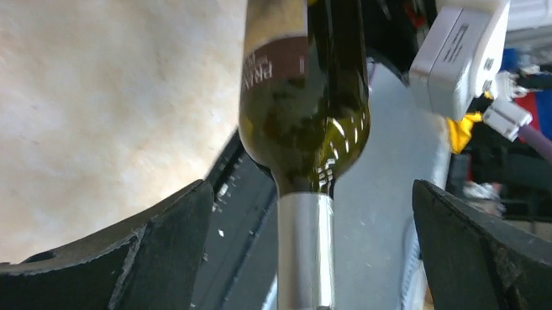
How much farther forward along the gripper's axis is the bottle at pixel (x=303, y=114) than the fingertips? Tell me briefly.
1.7 in or so.
